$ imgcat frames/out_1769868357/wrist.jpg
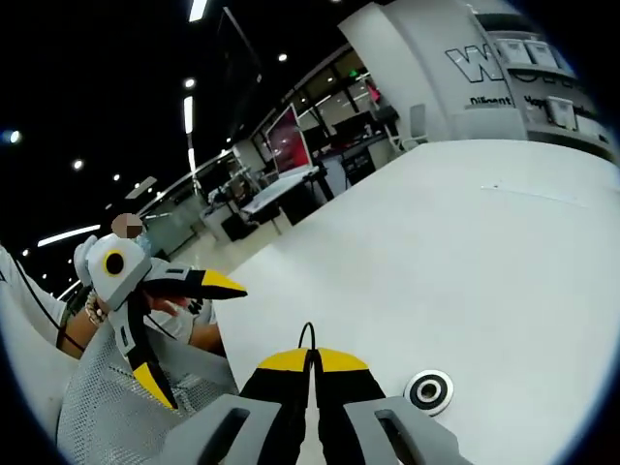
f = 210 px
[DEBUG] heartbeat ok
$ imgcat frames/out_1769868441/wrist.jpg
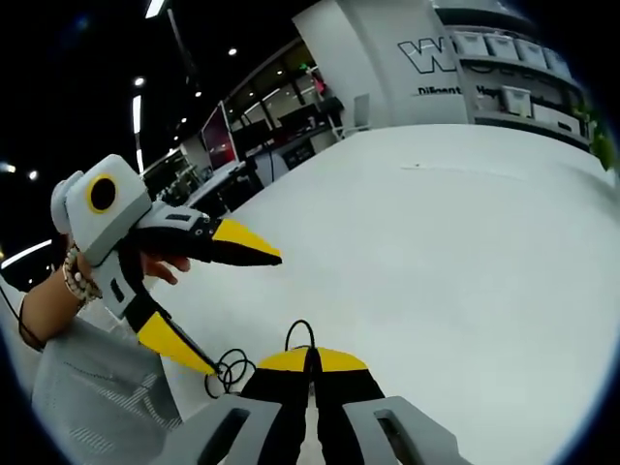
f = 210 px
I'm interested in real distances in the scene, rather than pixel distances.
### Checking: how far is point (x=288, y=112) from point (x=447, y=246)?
373.6 cm

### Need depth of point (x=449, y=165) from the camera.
34.5 cm

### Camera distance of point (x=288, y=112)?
303.1 cm

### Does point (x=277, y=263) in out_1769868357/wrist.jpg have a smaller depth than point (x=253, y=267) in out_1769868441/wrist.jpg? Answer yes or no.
no

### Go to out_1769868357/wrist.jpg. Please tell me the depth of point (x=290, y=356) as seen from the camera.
8.8 cm

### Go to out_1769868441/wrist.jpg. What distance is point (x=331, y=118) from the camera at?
207.7 cm

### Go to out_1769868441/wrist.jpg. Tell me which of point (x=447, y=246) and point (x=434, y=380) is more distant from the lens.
point (x=447, y=246)

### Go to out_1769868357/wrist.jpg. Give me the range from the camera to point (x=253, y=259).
54.1 cm

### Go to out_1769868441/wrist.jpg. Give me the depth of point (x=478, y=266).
15.9 cm

